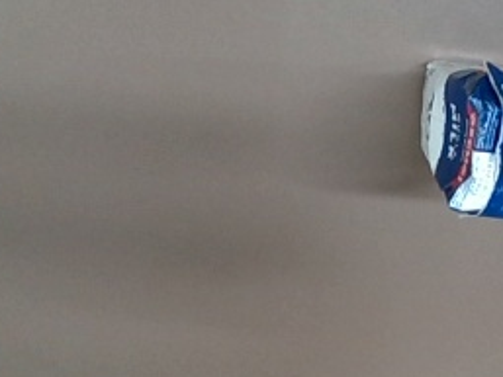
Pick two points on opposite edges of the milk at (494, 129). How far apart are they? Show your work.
Actual span: about 8.6 cm
Opposite edges: (483, 215), (502, 70)
Span in pixels = sqrt((502 - 483)^2 + (215 - 70)^2) = 146 px
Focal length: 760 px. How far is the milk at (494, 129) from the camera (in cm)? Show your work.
Depth = focal length * actual span / span in pixels = 760 * 8.6 / 146 = 44.8 cm
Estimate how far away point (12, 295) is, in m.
0.649
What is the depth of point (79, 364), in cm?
66.5
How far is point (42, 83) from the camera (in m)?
0.604
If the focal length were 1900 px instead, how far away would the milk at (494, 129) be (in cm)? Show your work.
Depth = focal length * actual span / span in pixels = 1900 * 8.6 / 146 = 111.9 cm
